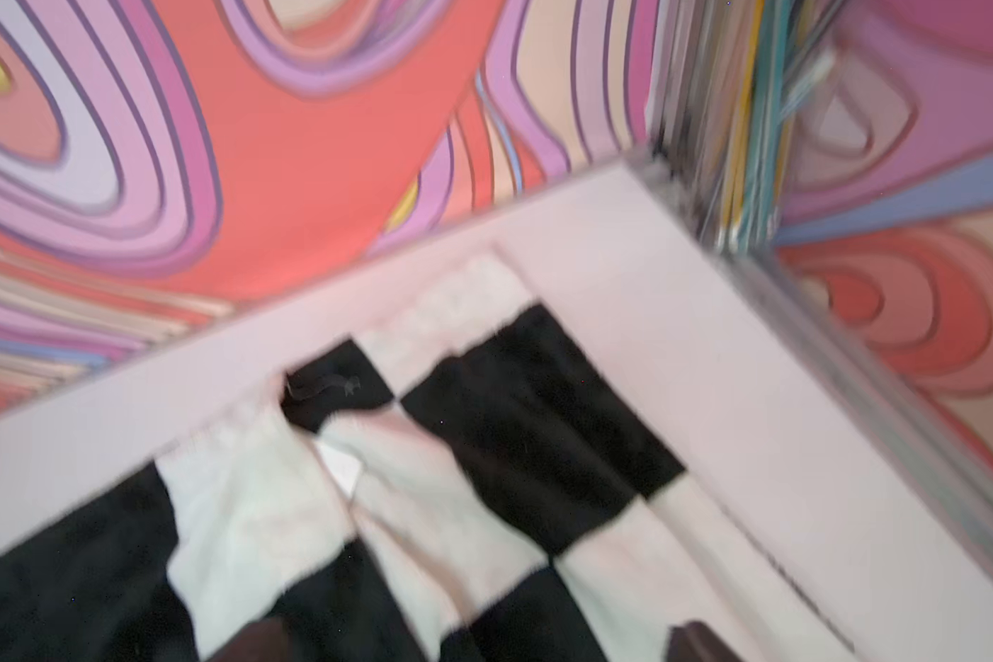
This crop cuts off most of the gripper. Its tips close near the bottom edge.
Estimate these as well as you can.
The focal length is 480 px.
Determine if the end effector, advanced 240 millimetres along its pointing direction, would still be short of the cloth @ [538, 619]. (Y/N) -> N
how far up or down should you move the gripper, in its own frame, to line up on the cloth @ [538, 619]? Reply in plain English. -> Move 124 millimetres down.
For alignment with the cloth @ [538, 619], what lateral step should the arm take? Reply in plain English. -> It comes to 22 millimetres to the right.
